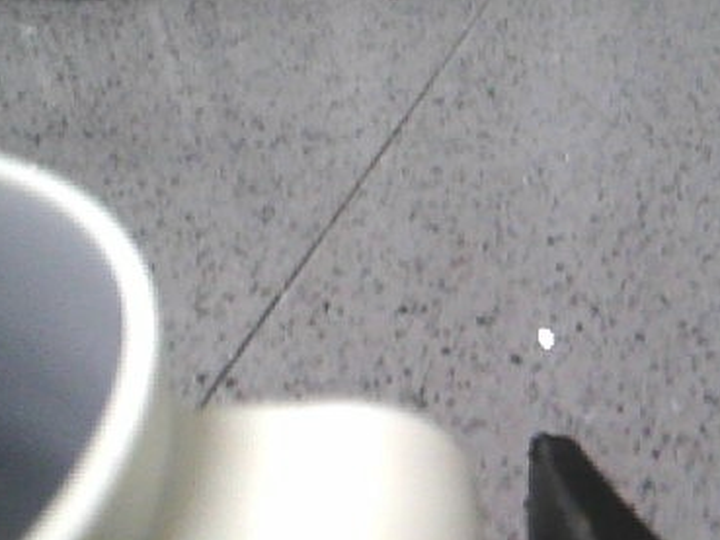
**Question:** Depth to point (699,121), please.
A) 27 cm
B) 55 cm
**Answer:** A) 27 cm

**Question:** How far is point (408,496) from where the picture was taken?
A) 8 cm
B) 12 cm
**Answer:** A) 8 cm

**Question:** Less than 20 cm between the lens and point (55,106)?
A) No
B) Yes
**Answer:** A) No

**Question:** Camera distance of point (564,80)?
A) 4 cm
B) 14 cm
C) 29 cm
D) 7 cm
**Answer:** C) 29 cm

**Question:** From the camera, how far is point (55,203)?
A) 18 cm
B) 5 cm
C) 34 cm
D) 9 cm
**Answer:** D) 9 cm

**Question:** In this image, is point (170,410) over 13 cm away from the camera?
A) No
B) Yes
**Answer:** A) No

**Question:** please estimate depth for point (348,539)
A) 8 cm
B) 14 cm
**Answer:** A) 8 cm

